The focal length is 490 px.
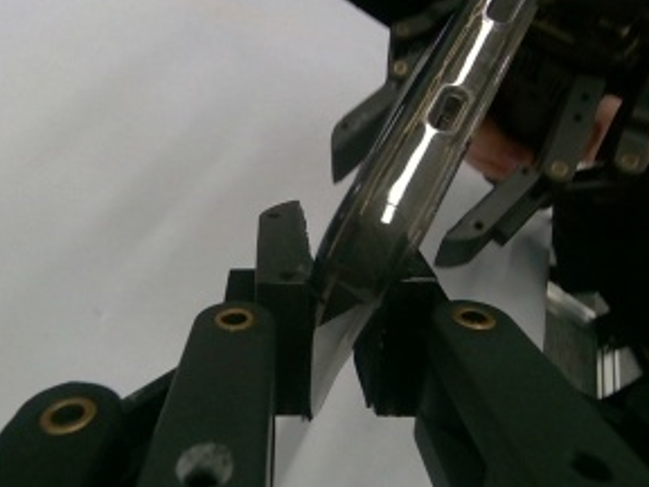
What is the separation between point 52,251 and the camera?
0.225 meters

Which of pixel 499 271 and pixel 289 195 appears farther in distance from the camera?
pixel 499 271

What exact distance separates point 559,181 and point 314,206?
170mm

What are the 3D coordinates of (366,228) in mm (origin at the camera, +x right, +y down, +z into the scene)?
(7, -3, 86)

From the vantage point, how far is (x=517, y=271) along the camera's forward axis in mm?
382

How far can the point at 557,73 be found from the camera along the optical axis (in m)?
0.203

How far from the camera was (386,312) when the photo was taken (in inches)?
3.38

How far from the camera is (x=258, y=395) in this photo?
6.0 centimetres

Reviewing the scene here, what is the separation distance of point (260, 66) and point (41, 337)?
0.253 m

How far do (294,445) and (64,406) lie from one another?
0.192 meters

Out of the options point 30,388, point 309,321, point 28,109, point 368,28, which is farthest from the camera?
point 368,28

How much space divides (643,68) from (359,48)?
0.933 ft

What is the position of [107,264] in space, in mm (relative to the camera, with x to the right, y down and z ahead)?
(-109, 11, 235)

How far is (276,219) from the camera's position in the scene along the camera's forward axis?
0.113 m

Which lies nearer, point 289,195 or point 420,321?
point 420,321

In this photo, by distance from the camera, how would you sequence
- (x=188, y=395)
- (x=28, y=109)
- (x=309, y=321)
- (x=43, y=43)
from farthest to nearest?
(x=43, y=43) > (x=28, y=109) > (x=309, y=321) > (x=188, y=395)

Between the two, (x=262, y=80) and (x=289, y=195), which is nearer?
(x=289, y=195)

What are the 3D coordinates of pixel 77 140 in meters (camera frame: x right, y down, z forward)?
(-0.139, -0.058, 0.262)

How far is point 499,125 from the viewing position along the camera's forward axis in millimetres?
236

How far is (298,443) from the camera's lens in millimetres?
235

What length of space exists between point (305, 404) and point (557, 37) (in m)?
0.183

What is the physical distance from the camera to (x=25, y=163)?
241mm
